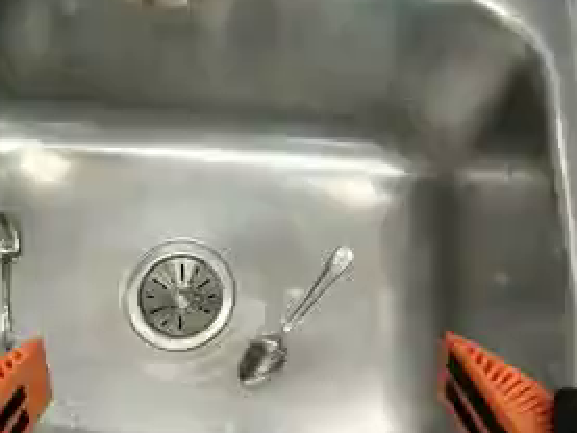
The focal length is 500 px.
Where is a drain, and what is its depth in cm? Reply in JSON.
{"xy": [182, 286], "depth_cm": 51.5}
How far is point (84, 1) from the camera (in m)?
0.397
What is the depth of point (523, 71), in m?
0.358
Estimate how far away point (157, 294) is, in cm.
51.4
